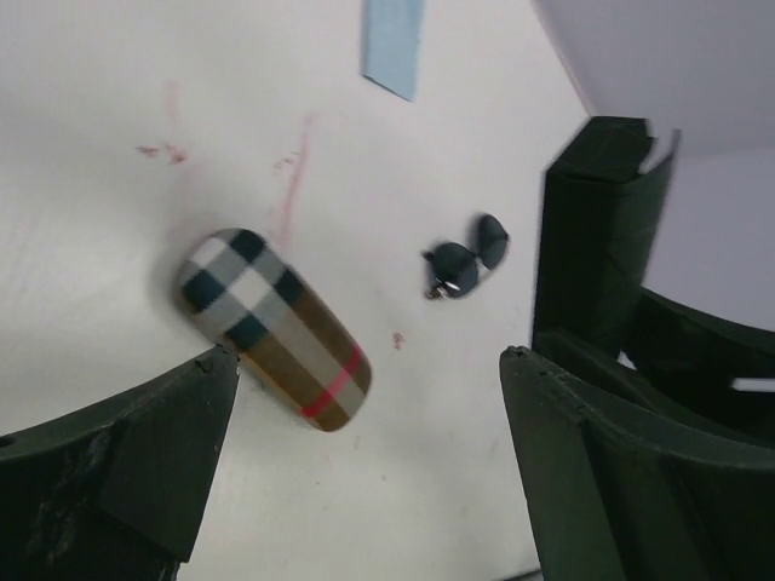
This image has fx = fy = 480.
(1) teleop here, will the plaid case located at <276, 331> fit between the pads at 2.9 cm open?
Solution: nope
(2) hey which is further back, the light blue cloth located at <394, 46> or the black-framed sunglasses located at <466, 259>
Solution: the black-framed sunglasses
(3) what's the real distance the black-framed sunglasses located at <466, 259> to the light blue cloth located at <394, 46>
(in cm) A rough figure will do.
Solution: 20 cm
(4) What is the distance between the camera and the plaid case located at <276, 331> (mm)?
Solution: 271 mm
